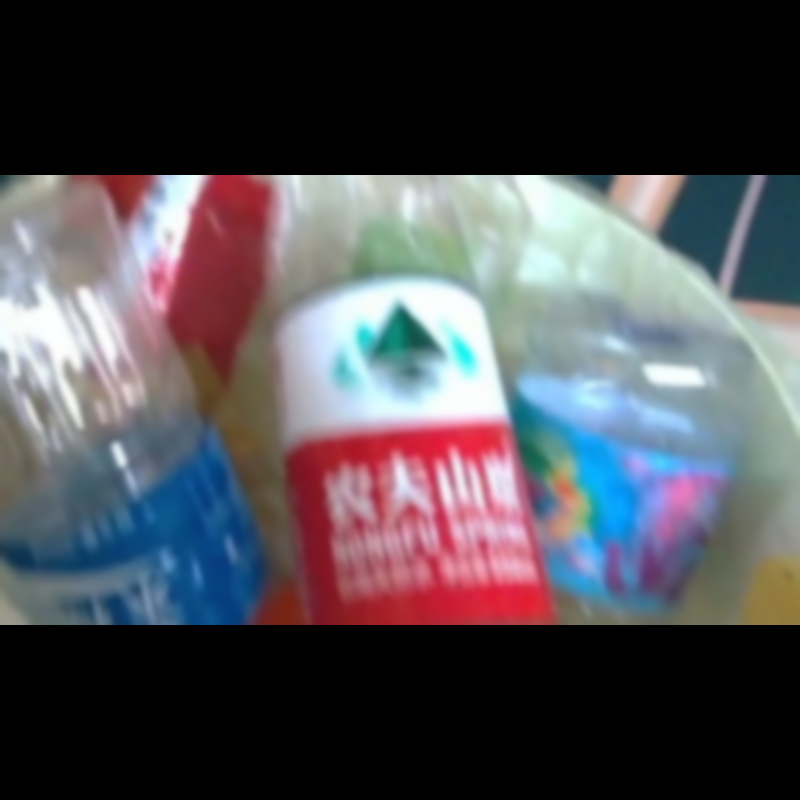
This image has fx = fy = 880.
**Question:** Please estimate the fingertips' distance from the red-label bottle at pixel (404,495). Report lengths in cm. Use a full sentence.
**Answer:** The red-label bottle at pixel (404,495) lies roughly 11.5 cm from the fingertips.

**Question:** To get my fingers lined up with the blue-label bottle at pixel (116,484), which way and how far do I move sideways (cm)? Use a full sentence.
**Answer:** The sideways correction needed to align the end effector with the blue-label bottle at pixel (116,484) is 4.5 cm left.

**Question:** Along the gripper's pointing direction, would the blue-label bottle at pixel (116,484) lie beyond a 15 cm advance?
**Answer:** No.

